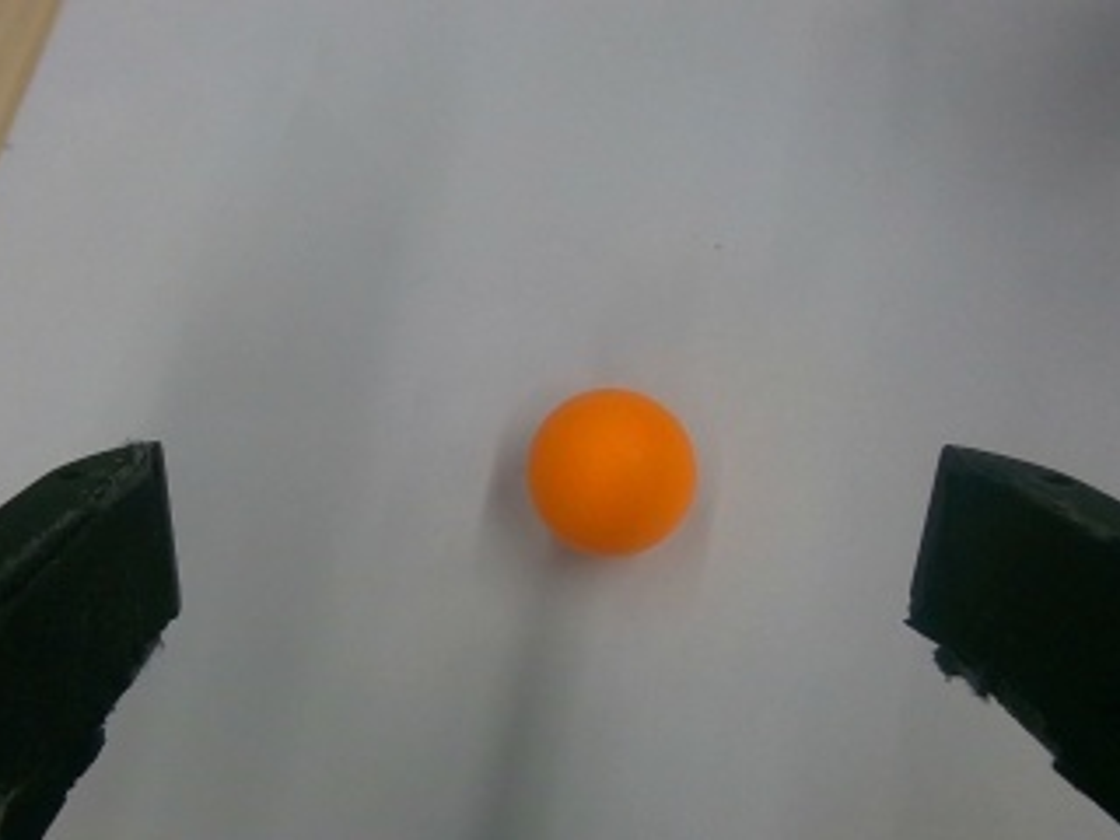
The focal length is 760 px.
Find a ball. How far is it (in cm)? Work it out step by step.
Location: (614, 470)
Edges: (526, 472), (698, 472)
Size in pixels = 698 - 526 = 172 px
Actual size ≈ 3.9 cm
Distance = focal length * actual size / size in pixels = 760 * 3.9 / 172 = 17.2 cm
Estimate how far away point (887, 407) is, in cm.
20.1
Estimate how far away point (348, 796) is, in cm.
19.5
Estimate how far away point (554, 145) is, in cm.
23.5
